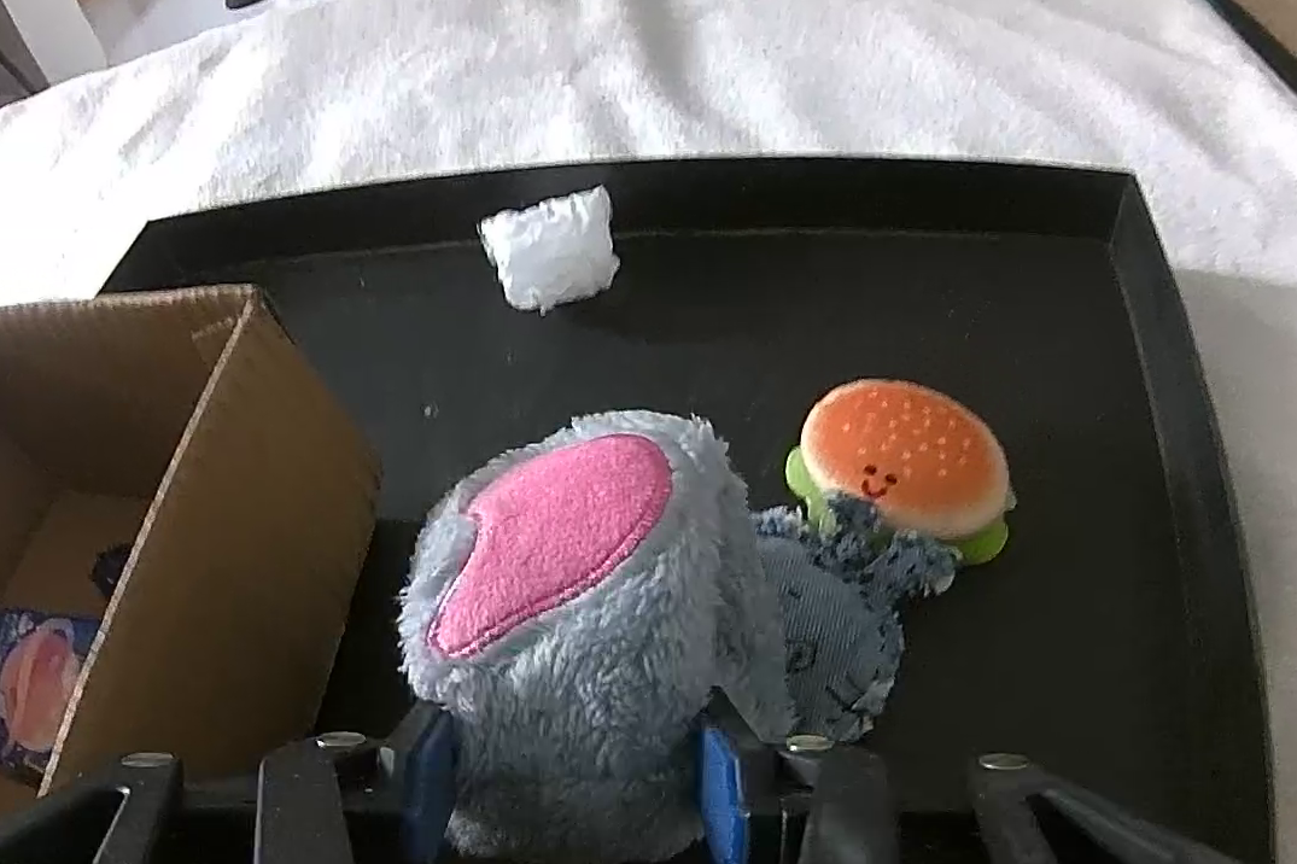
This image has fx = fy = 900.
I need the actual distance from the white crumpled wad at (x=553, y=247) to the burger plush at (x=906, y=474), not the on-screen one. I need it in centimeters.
Approx. 14.0 centimeters.

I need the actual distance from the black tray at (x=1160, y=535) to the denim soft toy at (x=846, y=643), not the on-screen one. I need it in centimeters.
Approx. 10.3 centimeters.

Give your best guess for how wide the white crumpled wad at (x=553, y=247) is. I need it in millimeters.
Approx. 40 millimeters.

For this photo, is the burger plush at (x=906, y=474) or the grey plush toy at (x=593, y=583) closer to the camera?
The grey plush toy.

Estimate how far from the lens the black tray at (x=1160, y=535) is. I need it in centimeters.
Approx. 21.6 centimeters.

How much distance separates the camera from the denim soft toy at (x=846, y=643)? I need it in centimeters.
Approx. 20.6 centimeters.

